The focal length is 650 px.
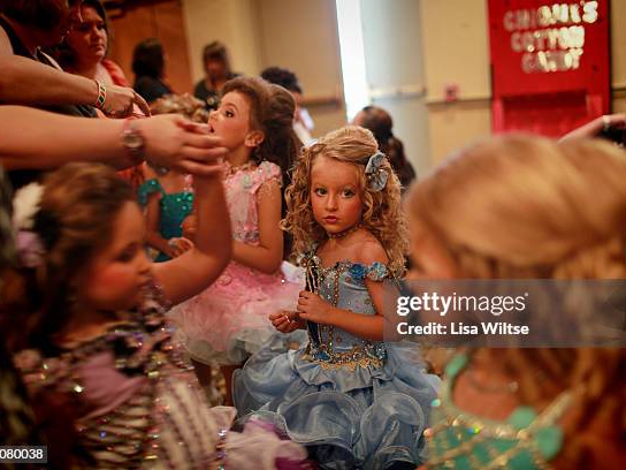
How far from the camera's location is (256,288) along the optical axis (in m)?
1.47

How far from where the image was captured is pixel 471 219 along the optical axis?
61 cm

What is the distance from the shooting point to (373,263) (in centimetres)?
114

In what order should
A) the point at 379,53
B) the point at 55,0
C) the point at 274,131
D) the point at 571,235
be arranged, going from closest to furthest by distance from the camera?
the point at 571,235, the point at 55,0, the point at 274,131, the point at 379,53

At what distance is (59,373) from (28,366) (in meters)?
0.03

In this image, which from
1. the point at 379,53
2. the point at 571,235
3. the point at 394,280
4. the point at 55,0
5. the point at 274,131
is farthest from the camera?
the point at 379,53

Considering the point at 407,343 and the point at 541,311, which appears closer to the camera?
the point at 541,311

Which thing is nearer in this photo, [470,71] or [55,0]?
[55,0]

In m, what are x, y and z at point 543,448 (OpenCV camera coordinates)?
(0.23, 0.21, 0.65)

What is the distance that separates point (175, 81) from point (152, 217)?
2.04 meters

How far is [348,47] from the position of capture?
123 centimetres

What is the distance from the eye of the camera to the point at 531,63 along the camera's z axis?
3.53ft

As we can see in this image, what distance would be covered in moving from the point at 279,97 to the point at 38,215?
708 mm

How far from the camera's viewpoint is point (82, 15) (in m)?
1.21

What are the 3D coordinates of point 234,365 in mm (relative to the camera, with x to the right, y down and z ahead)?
(-170, 281, 1404)

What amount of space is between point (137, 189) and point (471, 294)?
0.55 m

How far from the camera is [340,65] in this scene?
1.39 m

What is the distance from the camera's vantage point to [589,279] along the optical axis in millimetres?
588

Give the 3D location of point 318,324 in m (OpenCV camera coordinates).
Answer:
(0.01, 0.17, 1.21)

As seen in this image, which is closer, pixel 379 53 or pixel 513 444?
pixel 513 444

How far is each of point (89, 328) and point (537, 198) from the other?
1.70ft

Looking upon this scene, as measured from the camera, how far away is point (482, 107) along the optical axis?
113cm

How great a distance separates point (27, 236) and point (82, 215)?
2.4 inches
